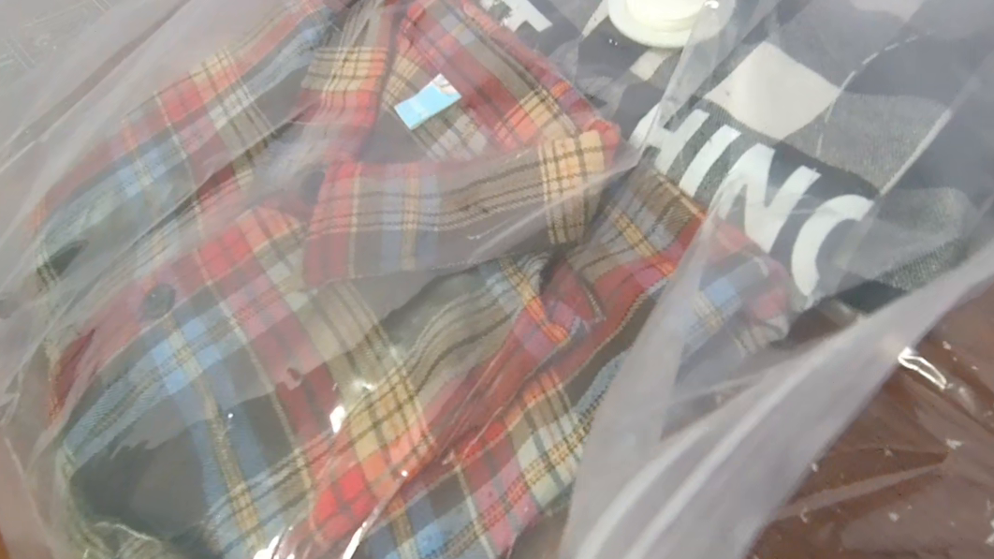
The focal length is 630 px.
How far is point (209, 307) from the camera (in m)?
0.274
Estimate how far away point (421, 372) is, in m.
0.231
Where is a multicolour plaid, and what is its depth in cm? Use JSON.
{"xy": [347, 300], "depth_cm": 24.9}
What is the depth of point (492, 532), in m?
0.206
